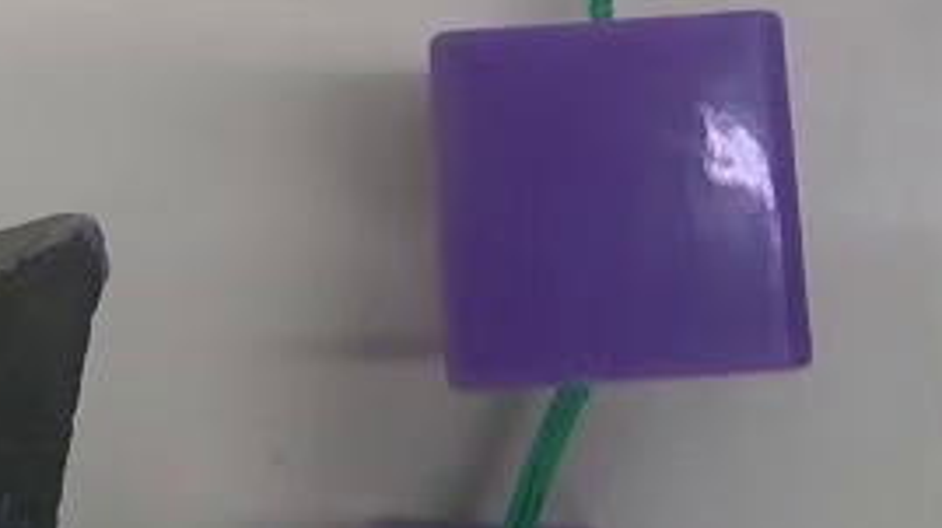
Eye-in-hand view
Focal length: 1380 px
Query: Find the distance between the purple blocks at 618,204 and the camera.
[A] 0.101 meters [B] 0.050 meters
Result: A
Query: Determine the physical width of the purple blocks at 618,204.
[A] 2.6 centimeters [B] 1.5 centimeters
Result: A
